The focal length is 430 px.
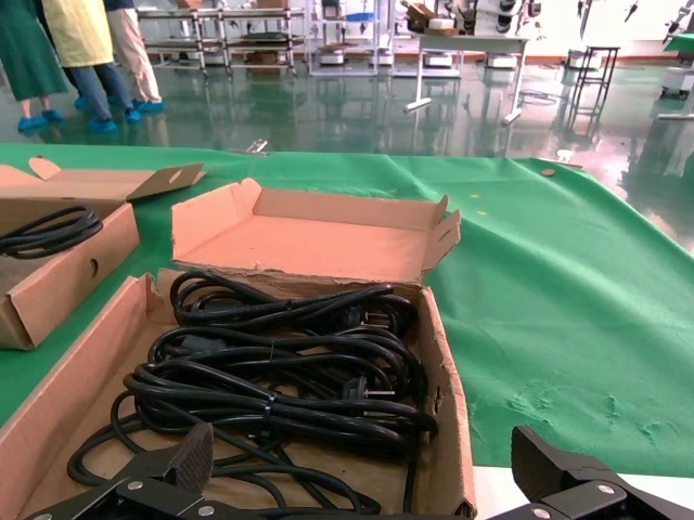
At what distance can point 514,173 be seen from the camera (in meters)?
0.657

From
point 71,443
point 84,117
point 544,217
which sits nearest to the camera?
point 71,443

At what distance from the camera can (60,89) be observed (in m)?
3.462

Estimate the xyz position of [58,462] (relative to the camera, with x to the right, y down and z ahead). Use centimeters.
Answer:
(-17.8, 12.3, 25.7)

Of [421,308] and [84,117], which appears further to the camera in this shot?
[84,117]

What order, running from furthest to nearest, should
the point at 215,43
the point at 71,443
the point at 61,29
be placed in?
the point at 215,43 → the point at 61,29 → the point at 71,443

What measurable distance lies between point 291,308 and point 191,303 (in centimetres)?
9.4

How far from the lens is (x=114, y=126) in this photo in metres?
3.459

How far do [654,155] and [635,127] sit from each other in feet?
2.200

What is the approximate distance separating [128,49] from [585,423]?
4368mm

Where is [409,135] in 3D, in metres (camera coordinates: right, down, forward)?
(0.462, -0.972, 3.265)

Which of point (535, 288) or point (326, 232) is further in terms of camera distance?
point (326, 232)

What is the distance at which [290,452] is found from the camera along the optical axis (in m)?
0.263

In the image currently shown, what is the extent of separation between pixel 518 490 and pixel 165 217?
0.471 meters

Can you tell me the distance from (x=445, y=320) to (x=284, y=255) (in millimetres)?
175

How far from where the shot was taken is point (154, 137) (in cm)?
328.2

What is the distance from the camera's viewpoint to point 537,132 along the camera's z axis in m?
3.306

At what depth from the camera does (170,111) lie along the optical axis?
3880 millimetres

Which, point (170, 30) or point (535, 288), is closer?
point (535, 288)

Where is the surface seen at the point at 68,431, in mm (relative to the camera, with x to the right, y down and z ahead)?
(-179, 108, 268)

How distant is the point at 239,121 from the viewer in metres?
3.592

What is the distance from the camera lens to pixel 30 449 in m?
0.236

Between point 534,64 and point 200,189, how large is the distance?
5444mm
